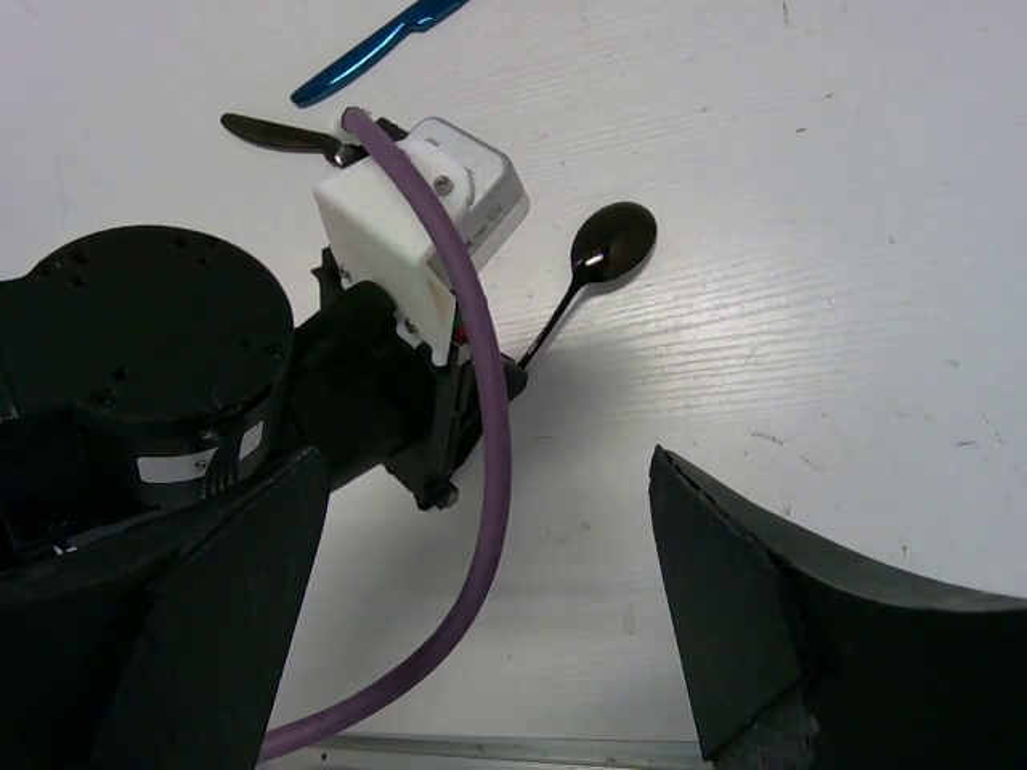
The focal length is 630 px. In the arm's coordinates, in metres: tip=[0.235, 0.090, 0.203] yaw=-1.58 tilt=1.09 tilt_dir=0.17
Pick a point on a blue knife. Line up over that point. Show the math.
Blue knife: at (379, 47)
Going straight down, the gripper lands at: (624, 487)
Error right in the picture ≈ -0.153 m
Error up in the picture ≈ 0.290 m
Picture right, in the arm's axes = (cos(yaw), sin(yaw)) = (cos(-1.58), sin(-1.58)) = (-0.009, -1.000)
Picture up, in the arm's axes = (-sin(yaw), cos(yaw)) = (1.000, -0.009)
Move = error right × picture right + error up × picture up = -0.153 × (-0.009, -1.000) + 0.290 × (1.000, -0.009) = (0.291, 0.150) m
Goal = tip + move = (0.235, 0.090) + (0.291, 0.150) = (0.526, 0.240) m
Distance to move = √(0.291² + 0.150²) = 0.327 m
Already lined up (within 0.02 m)? 0.327 ≥ 0.02, so no
